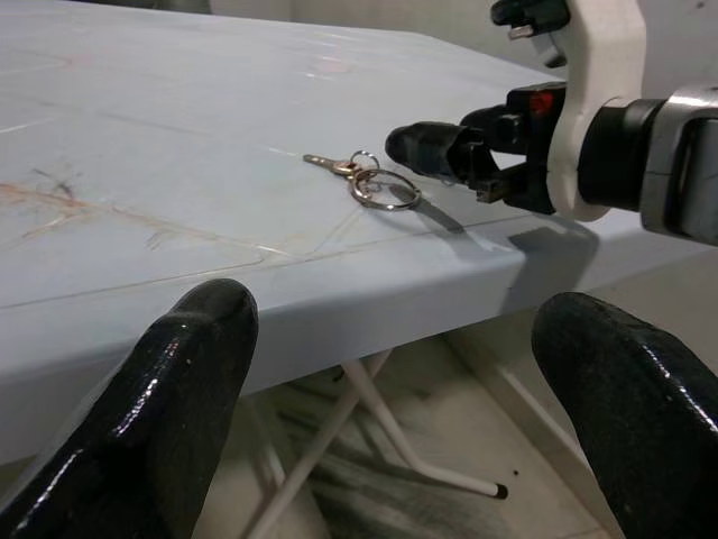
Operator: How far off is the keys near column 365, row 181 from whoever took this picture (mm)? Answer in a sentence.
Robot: Looking through the camera, the keys near column 365, row 181 is about 279mm away.
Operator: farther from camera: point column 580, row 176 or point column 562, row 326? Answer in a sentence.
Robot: Between point column 580, row 176 and point column 562, row 326, the object deeper in the scene is point column 580, row 176.
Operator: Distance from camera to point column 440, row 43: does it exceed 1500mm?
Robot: no
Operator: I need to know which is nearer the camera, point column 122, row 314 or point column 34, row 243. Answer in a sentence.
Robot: Checking point column 122, row 314 against point column 34, row 243, the one with less depth is point column 122, row 314.
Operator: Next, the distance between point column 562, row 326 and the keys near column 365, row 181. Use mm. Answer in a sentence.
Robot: Measured point to point, point column 562, row 326 and the keys near column 365, row 181 are 202mm apart.
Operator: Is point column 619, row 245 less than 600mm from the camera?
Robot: yes
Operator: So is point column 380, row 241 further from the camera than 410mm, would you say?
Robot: no
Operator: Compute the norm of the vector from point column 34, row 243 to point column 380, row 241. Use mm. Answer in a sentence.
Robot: Measured point to point, point column 34, row 243 and point column 380, row 241 are 151mm apart.
